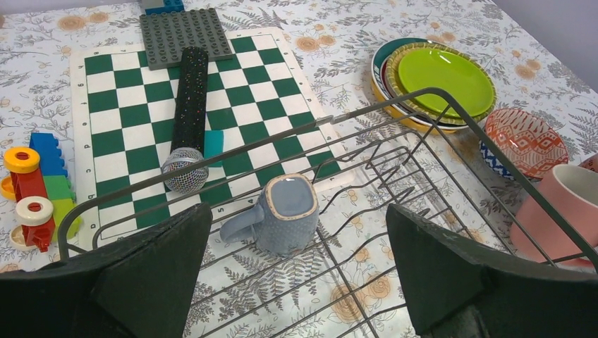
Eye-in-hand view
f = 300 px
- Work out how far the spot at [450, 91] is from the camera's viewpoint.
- 47.4 cm
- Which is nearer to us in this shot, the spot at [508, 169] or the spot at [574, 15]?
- The spot at [508, 169]
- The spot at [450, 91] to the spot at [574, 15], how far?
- 38.8 cm
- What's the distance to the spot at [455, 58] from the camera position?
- 50.5 cm
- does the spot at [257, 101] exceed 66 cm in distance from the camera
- No
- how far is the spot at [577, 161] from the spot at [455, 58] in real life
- 25.4 cm
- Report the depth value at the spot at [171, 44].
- 47.3 cm
